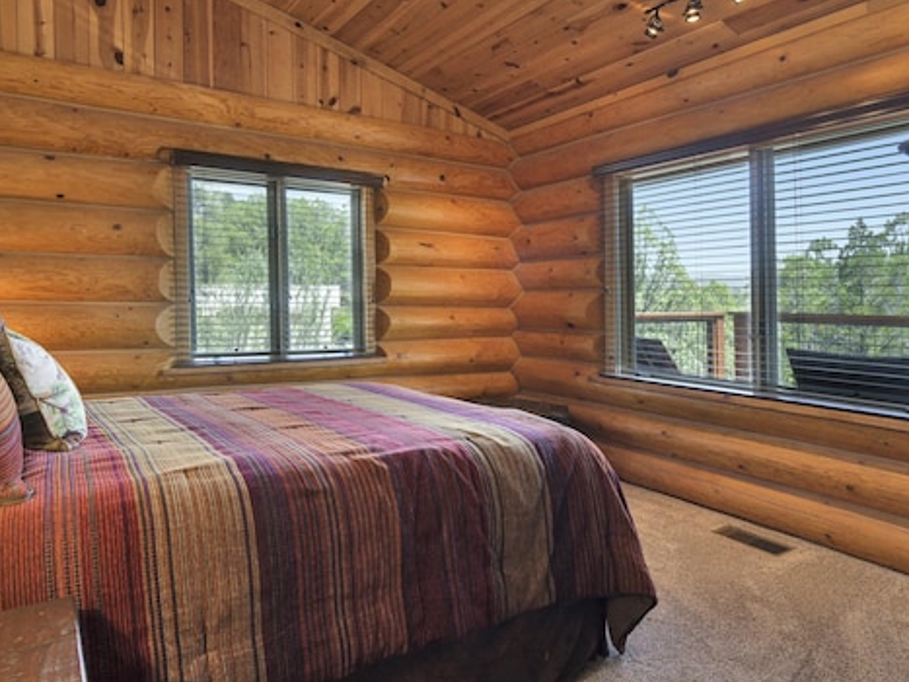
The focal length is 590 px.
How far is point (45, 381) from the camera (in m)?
1.720
